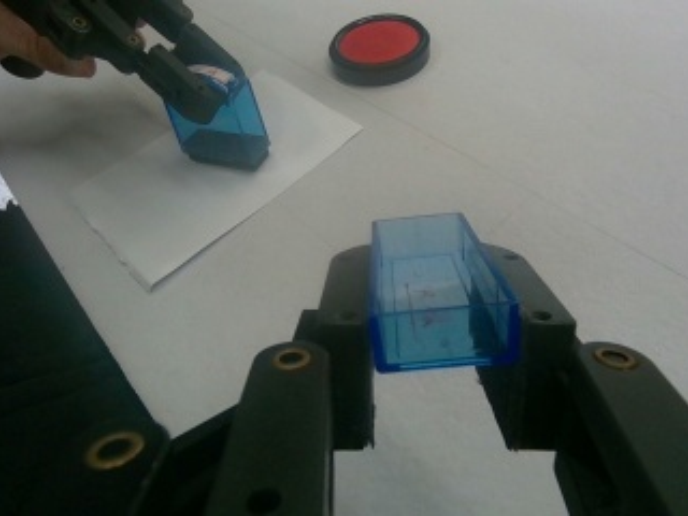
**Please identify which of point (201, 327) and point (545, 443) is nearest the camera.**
Point (545, 443), it seems.

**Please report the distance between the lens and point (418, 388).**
18.5 cm or so.

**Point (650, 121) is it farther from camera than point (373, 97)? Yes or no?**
no

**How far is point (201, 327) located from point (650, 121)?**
26.0 cm

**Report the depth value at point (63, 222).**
Roughly 28.3 cm.

